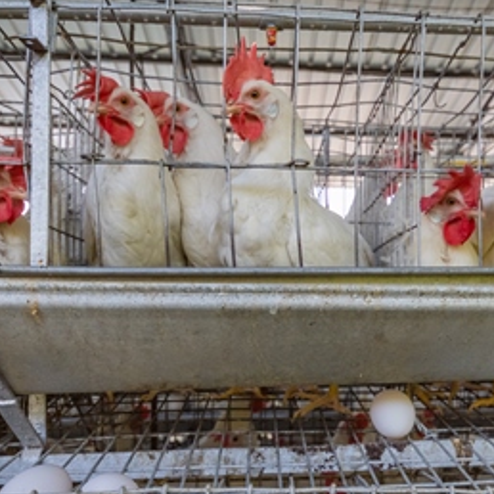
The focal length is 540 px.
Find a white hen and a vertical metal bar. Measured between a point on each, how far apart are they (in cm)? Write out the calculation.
White hen: at (276, 182), depth ≈ 50.5 cm
Vertical metal bar: at (39, 134), depth ≈ 38.2 cm
Gap in the image plane ≈ 16.0 cm
Depth gap = 50.5 - 38.2 = 12.3 cm
Total distance = √(gap in the image plane² + depth gap²) = √(16.0² + 12.3²) = 20.2 cm
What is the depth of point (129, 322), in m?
0.362
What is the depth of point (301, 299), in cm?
36.3
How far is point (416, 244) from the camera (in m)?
0.567
